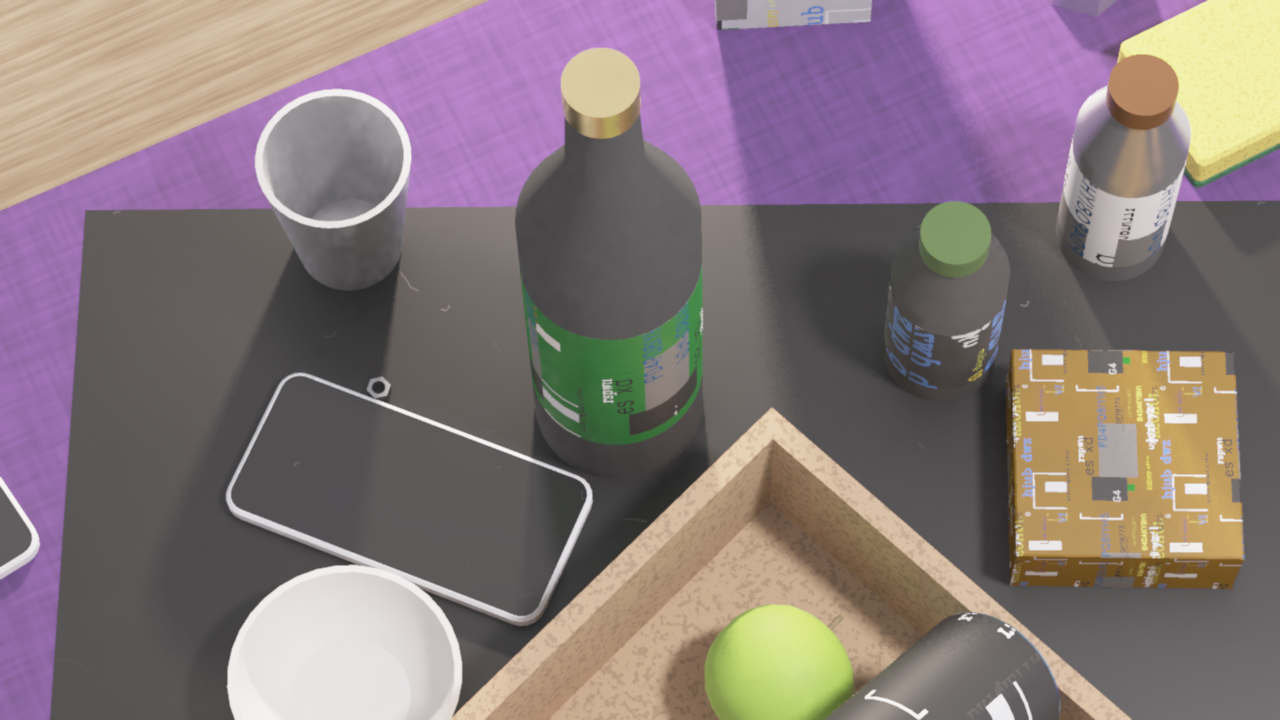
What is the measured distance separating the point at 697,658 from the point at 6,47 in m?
1.149

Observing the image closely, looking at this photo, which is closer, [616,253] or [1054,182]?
[616,253]

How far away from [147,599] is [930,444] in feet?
1.168

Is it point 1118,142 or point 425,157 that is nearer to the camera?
point 1118,142

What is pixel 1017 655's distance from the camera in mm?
1483

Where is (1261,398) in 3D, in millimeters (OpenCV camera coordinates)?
(280, 17, 1651)

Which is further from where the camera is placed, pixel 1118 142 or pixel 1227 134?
pixel 1227 134

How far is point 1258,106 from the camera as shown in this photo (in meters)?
1.684

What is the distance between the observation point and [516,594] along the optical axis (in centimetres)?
161.0

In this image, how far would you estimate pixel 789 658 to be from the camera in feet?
5.030

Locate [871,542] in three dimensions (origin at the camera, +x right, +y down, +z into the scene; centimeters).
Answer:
(9.9, 7.8, 156.6)

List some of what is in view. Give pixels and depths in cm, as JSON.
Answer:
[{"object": "bottle", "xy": [946, 304], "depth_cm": 157.0}]

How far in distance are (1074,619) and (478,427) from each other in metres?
0.280

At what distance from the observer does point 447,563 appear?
1616 millimetres

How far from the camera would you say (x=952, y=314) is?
157.3 cm

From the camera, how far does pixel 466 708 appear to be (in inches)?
59.77

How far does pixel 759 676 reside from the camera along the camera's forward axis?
60.34 inches

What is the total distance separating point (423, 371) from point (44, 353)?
174 mm
